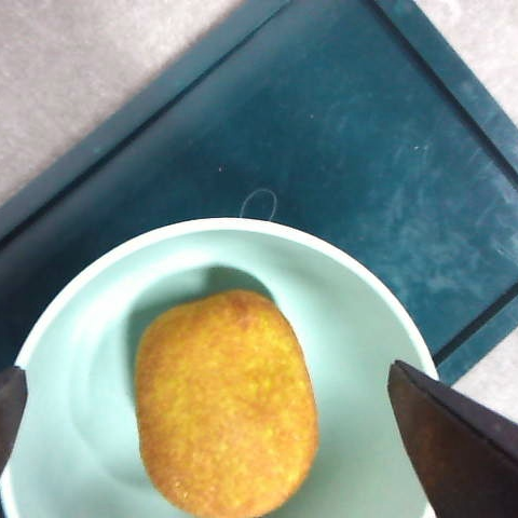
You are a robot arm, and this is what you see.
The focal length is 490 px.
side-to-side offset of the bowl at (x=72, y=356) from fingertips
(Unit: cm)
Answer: left by 4.8 centimeters
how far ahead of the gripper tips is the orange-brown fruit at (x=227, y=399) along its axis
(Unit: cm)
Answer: about 1.6 centimeters
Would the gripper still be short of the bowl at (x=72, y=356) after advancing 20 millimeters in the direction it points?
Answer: yes
